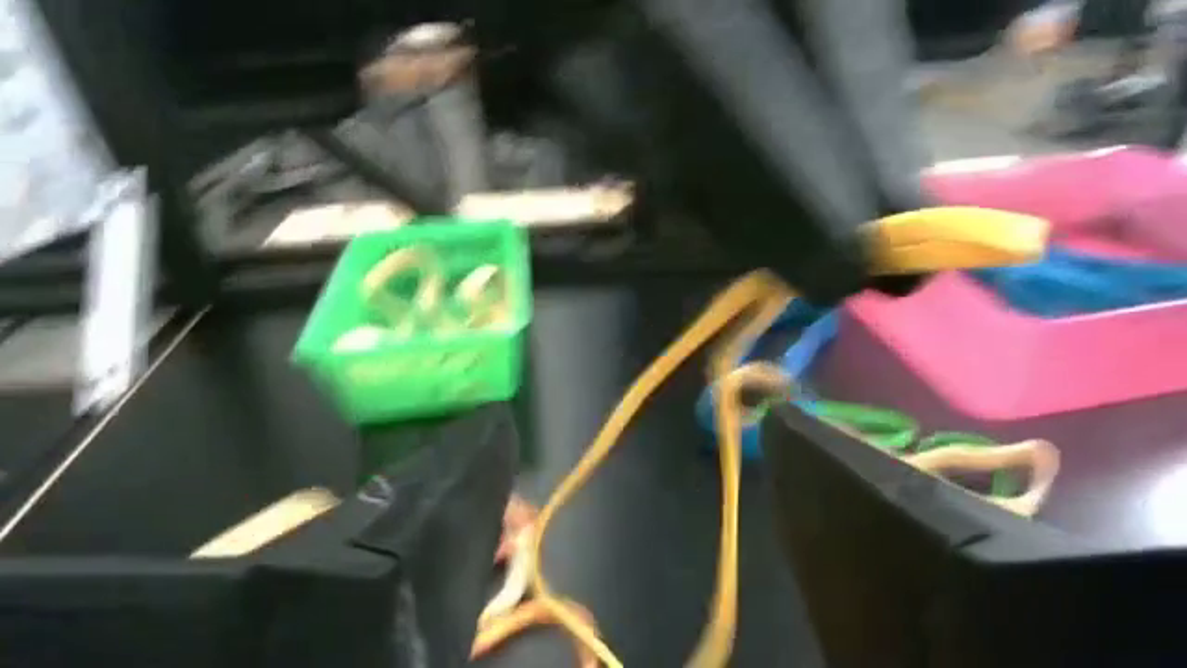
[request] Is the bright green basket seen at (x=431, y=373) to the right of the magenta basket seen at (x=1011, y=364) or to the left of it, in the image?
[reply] Left.
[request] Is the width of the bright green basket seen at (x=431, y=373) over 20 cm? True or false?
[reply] False.
